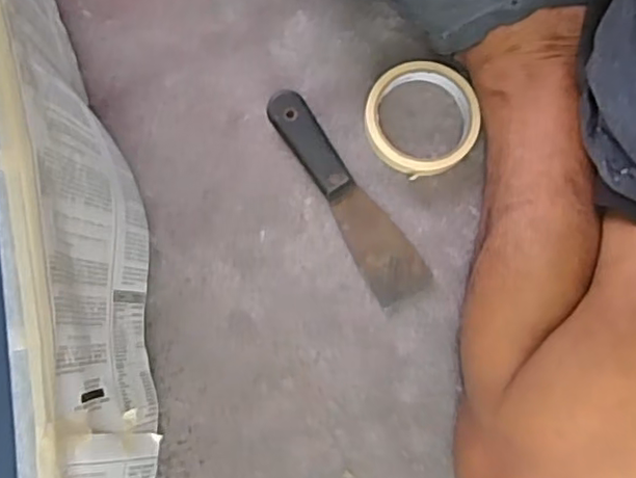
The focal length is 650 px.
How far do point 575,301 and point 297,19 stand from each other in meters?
0.334

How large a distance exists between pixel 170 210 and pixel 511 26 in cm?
31.0

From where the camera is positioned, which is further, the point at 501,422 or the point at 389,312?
the point at 389,312

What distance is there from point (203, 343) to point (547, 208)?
282 millimetres

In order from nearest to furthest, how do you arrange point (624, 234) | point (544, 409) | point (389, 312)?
point (544, 409) < point (624, 234) < point (389, 312)

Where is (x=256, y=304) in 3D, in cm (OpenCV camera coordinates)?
(-5.0, 5.4, 53.0)

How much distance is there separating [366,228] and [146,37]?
255mm

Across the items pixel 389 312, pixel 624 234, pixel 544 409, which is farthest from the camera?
pixel 389 312

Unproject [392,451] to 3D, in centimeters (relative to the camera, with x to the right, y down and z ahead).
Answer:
(5.8, 16.6, 50.9)

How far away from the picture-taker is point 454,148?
550mm

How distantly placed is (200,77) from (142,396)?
0.274 m

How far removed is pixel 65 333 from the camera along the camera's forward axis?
0.368 m

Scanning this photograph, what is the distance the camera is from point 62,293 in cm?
36.4

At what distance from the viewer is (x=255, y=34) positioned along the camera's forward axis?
0.571m

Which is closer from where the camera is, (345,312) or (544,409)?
(544,409)

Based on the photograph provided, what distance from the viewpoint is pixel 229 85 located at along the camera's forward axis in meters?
0.567

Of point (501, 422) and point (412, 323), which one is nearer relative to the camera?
point (501, 422)

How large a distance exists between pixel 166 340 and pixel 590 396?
31.7 centimetres

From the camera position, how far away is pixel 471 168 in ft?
1.808

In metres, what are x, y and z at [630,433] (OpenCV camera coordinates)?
(0.175, 0.109, 0.363)

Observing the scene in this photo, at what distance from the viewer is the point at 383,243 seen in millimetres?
536

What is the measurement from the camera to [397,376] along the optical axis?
52.0 centimetres

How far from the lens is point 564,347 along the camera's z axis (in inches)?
15.60
